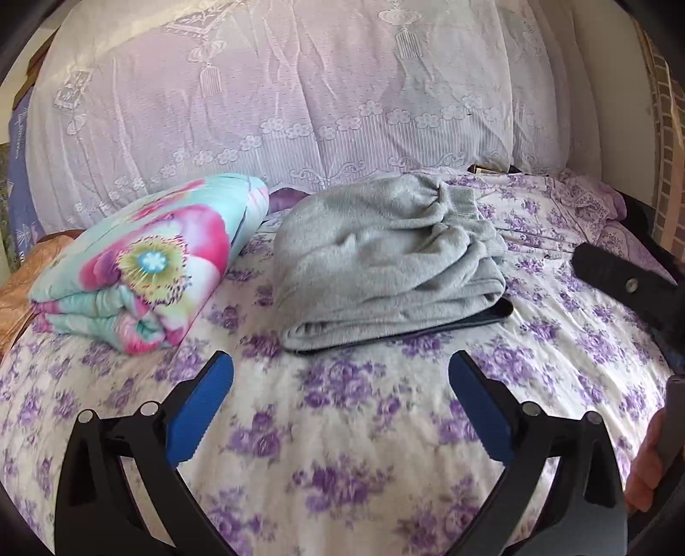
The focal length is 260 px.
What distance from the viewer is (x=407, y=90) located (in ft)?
1.44

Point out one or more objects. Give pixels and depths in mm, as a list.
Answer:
- folded floral quilt [146, 261]: 225 mm
- purple floral sheet [343, 449]: 166 mm

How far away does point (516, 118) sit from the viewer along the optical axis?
431mm

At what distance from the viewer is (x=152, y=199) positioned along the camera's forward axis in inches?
17.08

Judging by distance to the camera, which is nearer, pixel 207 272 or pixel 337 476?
pixel 337 476

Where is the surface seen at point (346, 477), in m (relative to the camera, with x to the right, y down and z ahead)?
(0.005, 0.136, 0.145)

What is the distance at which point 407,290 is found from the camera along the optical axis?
22.9 centimetres

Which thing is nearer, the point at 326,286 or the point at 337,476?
the point at 337,476

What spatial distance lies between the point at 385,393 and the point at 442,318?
3.76 inches

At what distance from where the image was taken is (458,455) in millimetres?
148

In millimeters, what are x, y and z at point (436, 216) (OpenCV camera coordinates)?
(105, -71, 270)

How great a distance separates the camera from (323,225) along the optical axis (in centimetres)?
30.2

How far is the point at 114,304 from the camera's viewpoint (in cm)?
21.4

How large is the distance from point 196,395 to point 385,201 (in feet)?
0.90

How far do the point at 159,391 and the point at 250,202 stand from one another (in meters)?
0.38

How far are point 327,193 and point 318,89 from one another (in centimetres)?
33.2

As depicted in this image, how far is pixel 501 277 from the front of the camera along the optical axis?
0.25m

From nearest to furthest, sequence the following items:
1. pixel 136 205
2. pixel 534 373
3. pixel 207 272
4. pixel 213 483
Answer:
pixel 213 483
pixel 534 373
pixel 207 272
pixel 136 205
